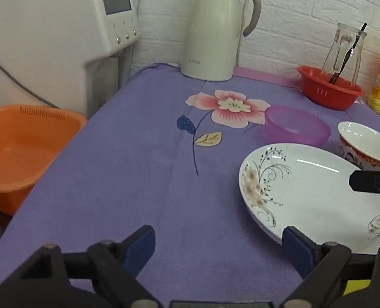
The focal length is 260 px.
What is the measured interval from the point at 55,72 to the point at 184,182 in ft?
1.445

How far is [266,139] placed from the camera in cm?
37.5

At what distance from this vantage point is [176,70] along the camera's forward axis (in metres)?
0.631

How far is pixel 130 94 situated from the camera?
47.1cm

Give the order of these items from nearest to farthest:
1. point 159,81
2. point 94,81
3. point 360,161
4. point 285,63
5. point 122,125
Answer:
point 360,161
point 122,125
point 159,81
point 94,81
point 285,63

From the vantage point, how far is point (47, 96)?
21.67 inches

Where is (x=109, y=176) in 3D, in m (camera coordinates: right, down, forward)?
(-0.088, 0.024, 0.274)

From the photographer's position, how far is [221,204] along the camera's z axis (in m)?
0.254

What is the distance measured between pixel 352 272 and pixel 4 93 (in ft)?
2.516

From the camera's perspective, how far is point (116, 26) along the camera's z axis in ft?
1.671

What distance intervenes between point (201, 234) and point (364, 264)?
0.524 feet

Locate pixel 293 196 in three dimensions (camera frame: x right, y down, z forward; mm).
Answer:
(113, 47, 267)

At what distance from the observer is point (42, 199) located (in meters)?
0.233

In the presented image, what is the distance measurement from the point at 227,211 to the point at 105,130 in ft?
0.681

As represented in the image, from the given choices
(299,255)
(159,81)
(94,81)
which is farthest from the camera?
(94,81)

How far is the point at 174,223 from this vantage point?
0.754ft

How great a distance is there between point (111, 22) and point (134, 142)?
0.327 m

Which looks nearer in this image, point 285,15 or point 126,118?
point 126,118

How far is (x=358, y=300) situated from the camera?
0.050 meters

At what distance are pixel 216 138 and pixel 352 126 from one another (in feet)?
0.713

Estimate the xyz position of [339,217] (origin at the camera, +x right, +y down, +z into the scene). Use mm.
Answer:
(161, 68, 243)

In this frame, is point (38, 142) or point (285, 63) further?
point (285, 63)

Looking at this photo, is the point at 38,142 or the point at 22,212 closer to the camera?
the point at 22,212
